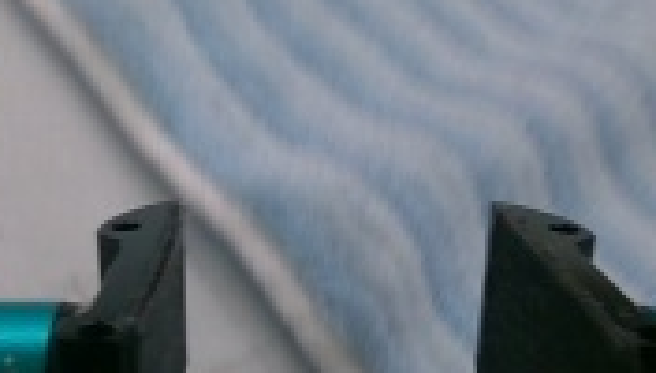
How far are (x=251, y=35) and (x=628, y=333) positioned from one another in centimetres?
12.4

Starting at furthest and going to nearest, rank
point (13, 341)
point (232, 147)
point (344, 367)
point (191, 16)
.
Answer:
point (191, 16) → point (232, 147) → point (344, 367) → point (13, 341)

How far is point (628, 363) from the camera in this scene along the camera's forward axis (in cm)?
7.4

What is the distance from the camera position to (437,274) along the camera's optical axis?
5.84 inches

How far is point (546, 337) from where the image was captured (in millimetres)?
88

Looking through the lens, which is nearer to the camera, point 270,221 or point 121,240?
point 121,240

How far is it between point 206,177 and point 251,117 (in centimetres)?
2.0

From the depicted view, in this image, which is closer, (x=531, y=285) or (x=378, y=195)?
(x=531, y=285)

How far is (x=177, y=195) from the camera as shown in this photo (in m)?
0.145

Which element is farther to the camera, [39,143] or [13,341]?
[39,143]

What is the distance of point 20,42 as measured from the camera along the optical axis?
6.33 inches

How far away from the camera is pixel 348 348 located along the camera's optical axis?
0.435 ft

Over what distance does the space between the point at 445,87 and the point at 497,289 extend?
0.301 feet

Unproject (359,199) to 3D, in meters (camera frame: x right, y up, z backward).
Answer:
(0.006, -0.003, -0.155)

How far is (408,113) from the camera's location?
17.6cm

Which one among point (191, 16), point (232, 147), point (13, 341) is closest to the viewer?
point (13, 341)

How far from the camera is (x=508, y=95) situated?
0.189m

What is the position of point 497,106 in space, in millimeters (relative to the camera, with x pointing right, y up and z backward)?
(37, 18, -185)

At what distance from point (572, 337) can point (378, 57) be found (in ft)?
0.374

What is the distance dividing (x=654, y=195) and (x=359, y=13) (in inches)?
3.07

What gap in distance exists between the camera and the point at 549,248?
92 millimetres

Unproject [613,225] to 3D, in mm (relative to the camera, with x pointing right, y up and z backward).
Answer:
(57, -8, -170)

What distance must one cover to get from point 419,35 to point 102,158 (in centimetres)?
8.6
